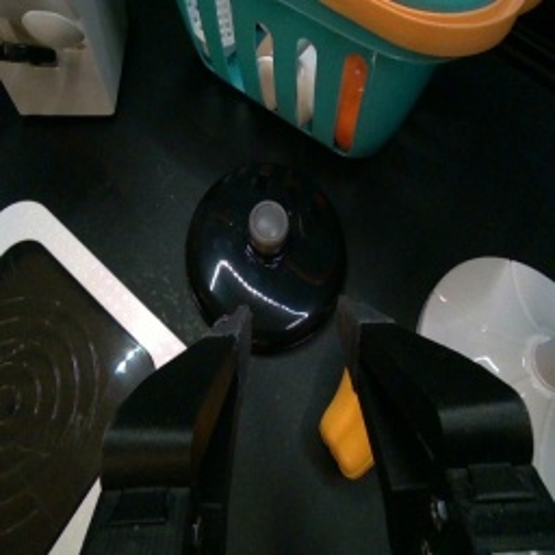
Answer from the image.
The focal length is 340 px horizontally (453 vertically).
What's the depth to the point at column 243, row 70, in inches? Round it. 11 inches.
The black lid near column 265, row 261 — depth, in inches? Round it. 9 inches.
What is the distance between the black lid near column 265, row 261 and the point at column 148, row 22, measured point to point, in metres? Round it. 0.25 metres.
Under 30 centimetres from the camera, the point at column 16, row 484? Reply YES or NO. YES.
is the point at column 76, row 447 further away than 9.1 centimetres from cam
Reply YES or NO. YES.
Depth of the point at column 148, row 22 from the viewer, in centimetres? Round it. 35 centimetres.
